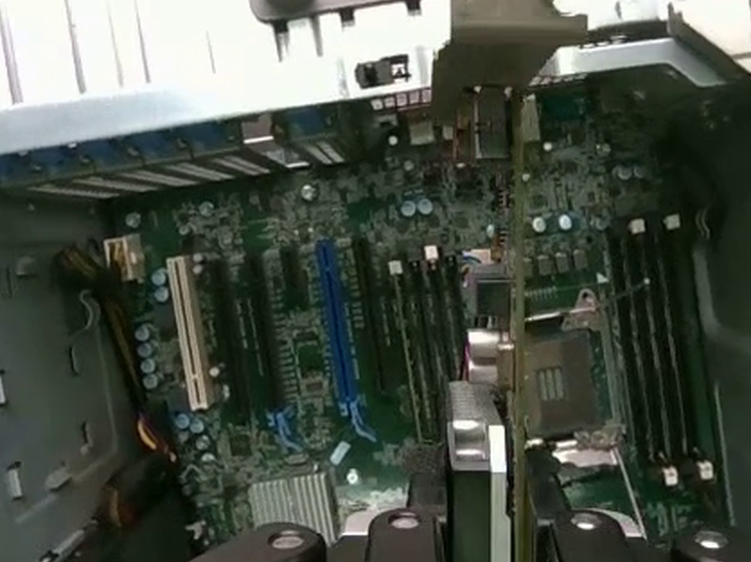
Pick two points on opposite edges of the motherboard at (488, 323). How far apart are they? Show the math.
Actual size ≈ 32.1 cm
Opposite edges: (137, 352), (695, 307)
Size in the image = sqrt((695 - 137)^2 + (352 - 307)^2) = 560 px
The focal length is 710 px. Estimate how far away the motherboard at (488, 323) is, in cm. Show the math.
Depth = focal length * actual size / size in the image = 710 * 32.1 / 560 = 40.7 cm
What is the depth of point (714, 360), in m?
0.406
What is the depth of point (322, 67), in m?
0.253
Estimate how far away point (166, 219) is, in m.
0.401
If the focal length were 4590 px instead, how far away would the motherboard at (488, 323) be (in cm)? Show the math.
Depth = focal length * actual size / size in the image = 4590 * 32.1 / 560 = 263.1 cm
